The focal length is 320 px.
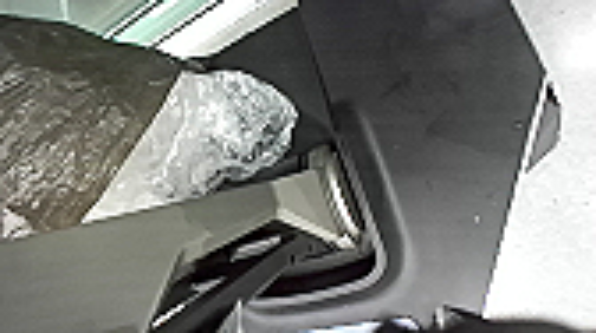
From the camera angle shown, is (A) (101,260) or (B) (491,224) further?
(B) (491,224)

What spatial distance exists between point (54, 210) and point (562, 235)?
0.71 m

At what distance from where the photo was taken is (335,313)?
0.35 meters

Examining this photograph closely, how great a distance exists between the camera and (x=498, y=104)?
34.1cm

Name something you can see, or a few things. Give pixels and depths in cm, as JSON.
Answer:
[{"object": "bag", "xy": [72, 115], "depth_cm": 25.0}]

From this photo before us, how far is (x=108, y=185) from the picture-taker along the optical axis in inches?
9.89

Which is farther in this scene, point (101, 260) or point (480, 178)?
point (480, 178)

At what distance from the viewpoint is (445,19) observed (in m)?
0.37

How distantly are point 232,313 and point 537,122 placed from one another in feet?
1.14

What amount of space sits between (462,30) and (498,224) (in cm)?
21.8

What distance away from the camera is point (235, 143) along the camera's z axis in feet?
1.04

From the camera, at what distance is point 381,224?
0.37 metres

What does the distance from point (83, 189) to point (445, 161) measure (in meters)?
0.34

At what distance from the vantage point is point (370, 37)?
39.7 centimetres

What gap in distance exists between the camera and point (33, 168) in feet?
0.76

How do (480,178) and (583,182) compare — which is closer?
(480,178)

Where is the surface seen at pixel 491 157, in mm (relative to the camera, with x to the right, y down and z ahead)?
(205, -9, 339)

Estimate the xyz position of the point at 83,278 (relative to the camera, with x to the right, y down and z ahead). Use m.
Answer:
(-0.076, 0.040, 0.114)
